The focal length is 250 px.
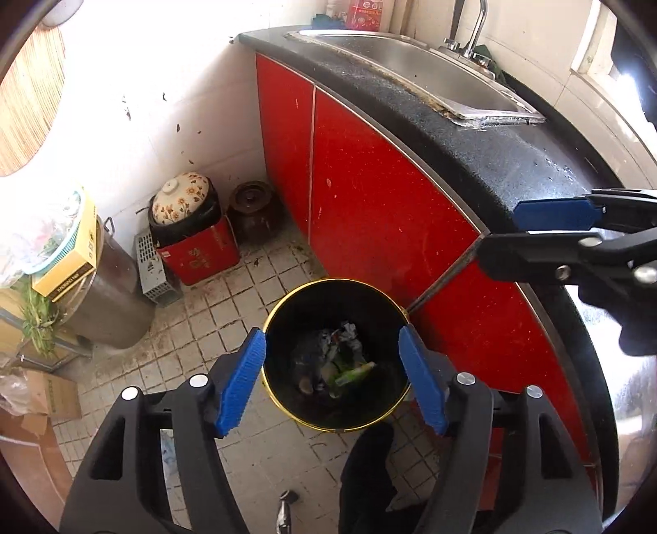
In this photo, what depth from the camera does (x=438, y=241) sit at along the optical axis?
301 millimetres

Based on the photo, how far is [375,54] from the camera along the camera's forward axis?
496 mm

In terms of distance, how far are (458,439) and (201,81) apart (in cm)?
87.3

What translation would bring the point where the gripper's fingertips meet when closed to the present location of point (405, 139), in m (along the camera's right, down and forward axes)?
(0.077, -0.164, 0.095)

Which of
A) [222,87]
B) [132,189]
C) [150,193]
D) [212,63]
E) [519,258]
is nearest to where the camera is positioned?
[519,258]

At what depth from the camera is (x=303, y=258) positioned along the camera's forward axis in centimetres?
98.8

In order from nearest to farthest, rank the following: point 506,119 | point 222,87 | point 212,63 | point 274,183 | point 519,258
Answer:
point 519,258 → point 506,119 → point 212,63 → point 222,87 → point 274,183

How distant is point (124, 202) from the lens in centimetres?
67.5

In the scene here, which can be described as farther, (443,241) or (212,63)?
(212,63)

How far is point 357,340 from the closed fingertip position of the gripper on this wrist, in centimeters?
44.4

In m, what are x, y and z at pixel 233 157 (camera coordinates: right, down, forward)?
(-0.362, -0.409, 0.831)

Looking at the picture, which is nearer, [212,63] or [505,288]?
[505,288]

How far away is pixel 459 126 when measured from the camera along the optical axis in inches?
8.50

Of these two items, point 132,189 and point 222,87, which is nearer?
point 222,87

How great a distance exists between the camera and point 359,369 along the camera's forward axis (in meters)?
0.511

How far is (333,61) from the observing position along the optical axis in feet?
0.924

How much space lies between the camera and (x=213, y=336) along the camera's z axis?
2.677 feet

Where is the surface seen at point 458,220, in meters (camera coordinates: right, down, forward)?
(0.142, -0.051, 0.251)

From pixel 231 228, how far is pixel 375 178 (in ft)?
2.134

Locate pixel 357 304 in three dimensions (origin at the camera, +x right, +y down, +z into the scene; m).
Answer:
(0.052, 0.072, 0.468)

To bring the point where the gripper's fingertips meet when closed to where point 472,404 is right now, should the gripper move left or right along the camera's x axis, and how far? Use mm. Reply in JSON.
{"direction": "right", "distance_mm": 43}

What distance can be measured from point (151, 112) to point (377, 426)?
47.58 inches

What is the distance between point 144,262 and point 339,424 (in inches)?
34.24

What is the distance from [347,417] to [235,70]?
3.073 feet

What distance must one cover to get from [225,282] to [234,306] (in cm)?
10.8

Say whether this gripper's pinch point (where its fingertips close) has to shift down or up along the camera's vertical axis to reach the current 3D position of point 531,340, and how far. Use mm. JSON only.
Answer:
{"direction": "down", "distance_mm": 47}

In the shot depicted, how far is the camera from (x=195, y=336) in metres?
0.806
